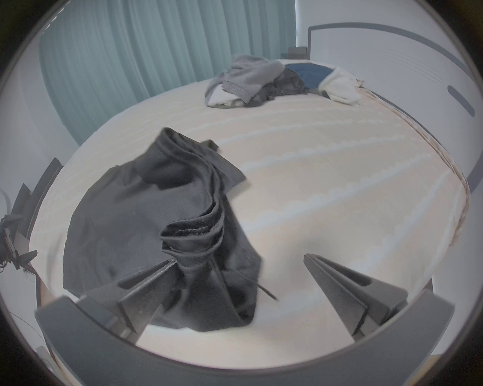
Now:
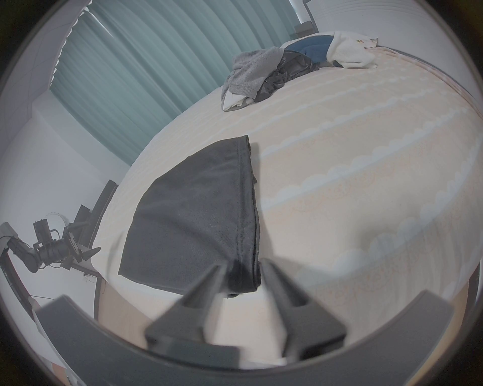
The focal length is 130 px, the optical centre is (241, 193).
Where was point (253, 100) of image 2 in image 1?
[243, 104]
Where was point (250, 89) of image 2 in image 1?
[246, 92]
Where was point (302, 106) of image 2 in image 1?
[297, 125]
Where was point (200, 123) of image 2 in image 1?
[176, 112]
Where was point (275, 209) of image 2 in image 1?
[285, 225]
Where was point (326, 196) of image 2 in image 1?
[330, 216]
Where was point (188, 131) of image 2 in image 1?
[159, 118]
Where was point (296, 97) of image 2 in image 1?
[289, 114]
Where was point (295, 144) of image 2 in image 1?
[296, 161]
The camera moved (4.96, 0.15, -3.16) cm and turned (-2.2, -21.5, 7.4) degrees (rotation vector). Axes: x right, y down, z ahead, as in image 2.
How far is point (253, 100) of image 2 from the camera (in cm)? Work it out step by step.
In image 1: (243, 104)
Lens distortion: too large to triangulate
Depth ≈ 30.4 cm
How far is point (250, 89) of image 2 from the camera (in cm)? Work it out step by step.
In image 1: (246, 92)
Lens distortion: too large to triangulate
Depth ≈ 26.3 cm
